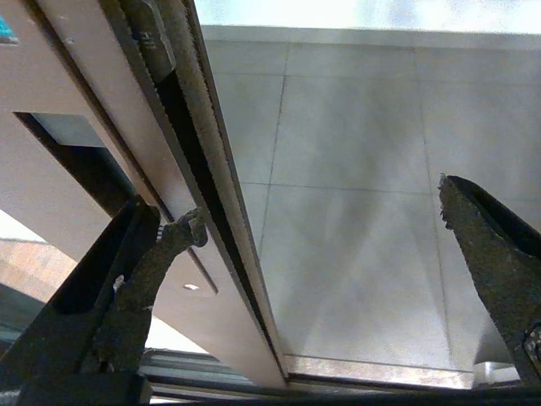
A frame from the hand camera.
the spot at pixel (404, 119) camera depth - 4.5 ft
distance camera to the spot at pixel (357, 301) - 3.5 ft
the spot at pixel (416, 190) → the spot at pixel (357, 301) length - 1.5 ft
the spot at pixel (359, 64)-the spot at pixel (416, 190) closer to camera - The spot at pixel (416, 190)
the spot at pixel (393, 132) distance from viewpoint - 4.4 ft
